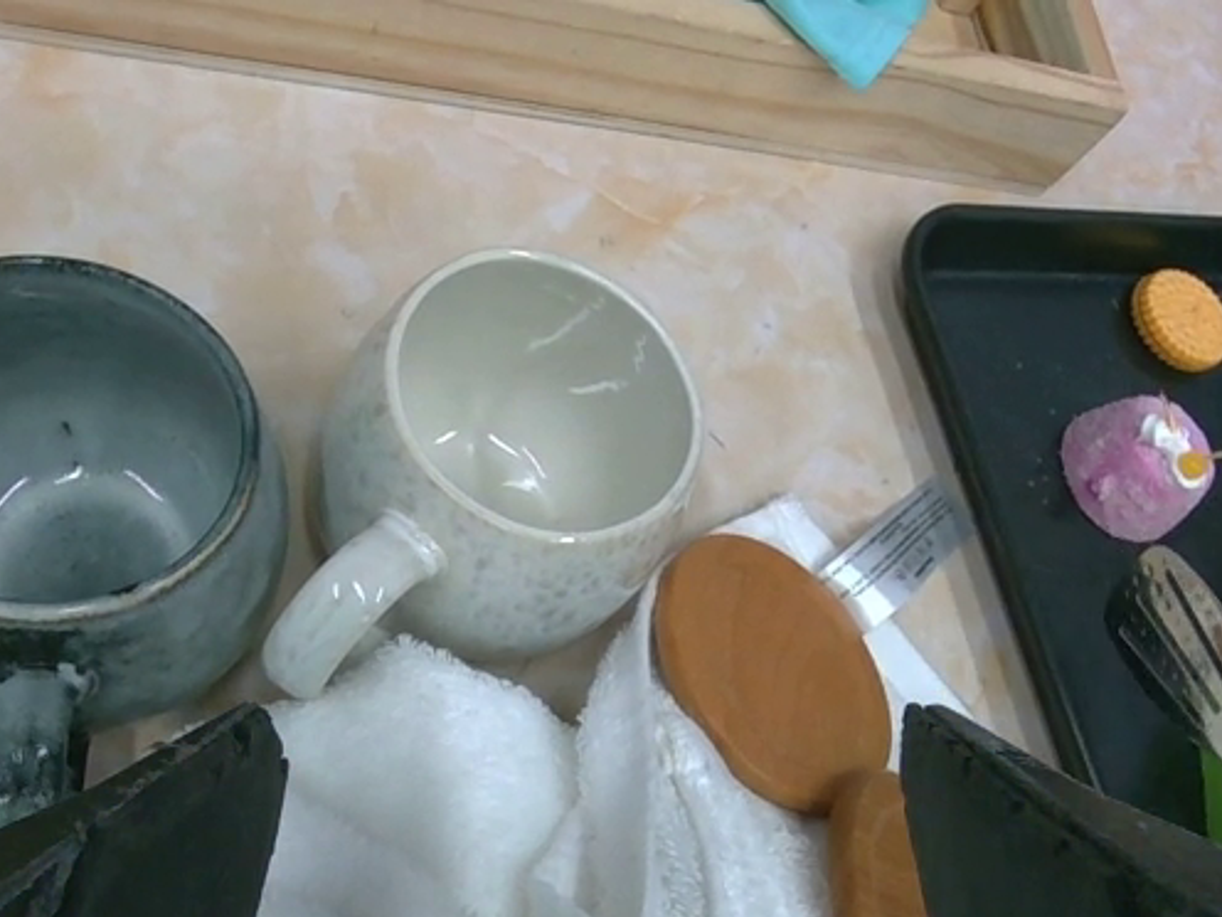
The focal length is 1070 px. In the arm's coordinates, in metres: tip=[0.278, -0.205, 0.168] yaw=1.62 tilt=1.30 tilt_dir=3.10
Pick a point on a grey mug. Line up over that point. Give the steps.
Grey mug: pixel (45, 457)
Spot straight below the gripper: (448, 846)
Error right in the image ≈ -0.105 m
Error up in the image ≈ 0.100 m
Image right, in the arm's axes = (cos(yaw), sin(yaw)) = (cos(1.62), sin(1.62)) = (-0.049, 0.999)
Image up, in the arm's axes = (-sin(yaw), cos(yaw)) = (-0.999, -0.049)
Move = error right × image right + error up × image up = -0.105 × (-0.049, 0.999) + 0.100 × (-0.999, -0.049) = (-0.095, -0.110) m
New position = tip + move = (0.278, -0.205) + (-0.095, -0.110) = (0.183, -0.315) m
Distance to move = √((-0.095)² + (-0.110)²) = 0.145 m
Lined up before moving (within 0.02 m)? 0.145 ≥ 0.02, so no
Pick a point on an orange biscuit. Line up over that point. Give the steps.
Orange biscuit: pixel (1176, 309)
Spot straight below the gripper: (448, 846)
Error right in the image ≈ 0.310 m
Error up in the image ≈ 0.254 m
Image right, in the arm's axes = (cos(yaw), sin(yaw)) = (cos(1.62), sin(1.62)) = (-0.049, 0.999)
Image up, in the arm's axes = (-sin(yaw), cos(yaw)) = (-0.999, -0.049)
Move = error right × image right + error up × image up = 0.310 × (-0.049, 0.999) + 0.254 × (-0.999, -0.049) = (-0.269, 0.297) m
New position = tip + move = (0.278, -0.205) + (-0.269, 0.297) = (0.009, 0.092) m
Distance to move = √((-0.269)² + 0.297²) = 0.401 m
Lined up before moving (within 0.02 m)? 0.401 ≥ 0.02, so no
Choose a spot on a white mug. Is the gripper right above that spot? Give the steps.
White mug: pixel (508, 444)
Spot straight below the gripper: (448, 846)
Error right in the image ≈ 0.018 m
Error up in the image ≈ 0.127 m
Image right, in the arm's axes = (cos(yaw), sin(yaw)) = (cos(1.62), sin(1.62)) = (-0.049, 0.999)
Image up, in the arm's axes = (-sin(yaw), cos(yaw)) = (-0.999, -0.049)
Move = error right × image right + error up × image up = 0.018 × (-0.049, 0.999) + 0.127 × (-0.999, -0.049) = (-0.128, 0.012) m
New position = tip + move = (0.278, -0.205) + (-0.128, 0.012) = (0.150, -0.193) m
Distance to move = √((-0.128)² + 0.012²) = 0.129 m
Lined up (within 0.02 m)? 0.129 ≥ 0.02, so no
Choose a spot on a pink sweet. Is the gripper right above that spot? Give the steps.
Pink sweet: pixel (1127, 444)
Spot straight below the gripper: (448, 846)
Error right in the image ≈ 0.251 m
Error up in the image ≈ 0.167 m
Image right, in the arm's axes = (cos(yaw), sin(yaw)) = (cos(1.62), sin(1.62)) = (-0.049, 0.999)
Image up, in the arm's axes = (-sin(yaw), cos(yaw)) = (-0.999, -0.049)
Move = error right × image right + error up × image up = 0.251 × (-0.049, 0.999) + 0.167 × (-0.999, -0.049) = (-0.179, 0.243) m
New position = tip + move = (0.278, -0.205) + (-0.179, 0.243) = (0.099, 0.038) m
Distance to move = √((-0.179)² + 0.243²) = 0.302 m
Lined up (within 0.02 m)? 0.302 ≥ 0.02, so no
